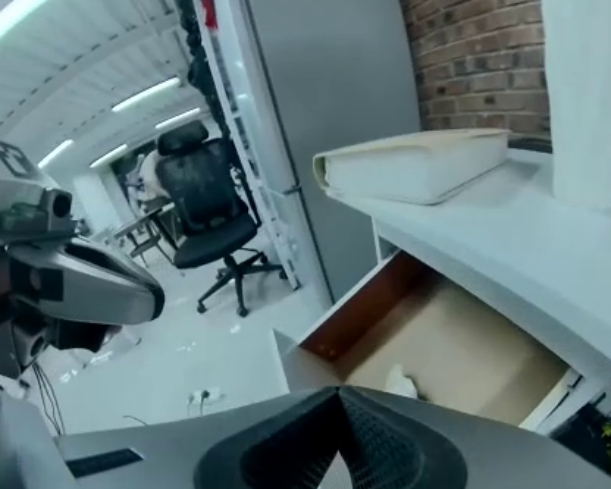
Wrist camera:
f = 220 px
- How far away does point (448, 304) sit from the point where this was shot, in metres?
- around 0.312 metres
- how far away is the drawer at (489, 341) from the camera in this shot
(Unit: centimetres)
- around 22.7 centimetres
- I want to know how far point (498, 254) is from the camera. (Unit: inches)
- around 3.6 inches
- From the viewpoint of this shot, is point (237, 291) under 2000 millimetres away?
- yes
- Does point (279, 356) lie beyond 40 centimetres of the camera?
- no
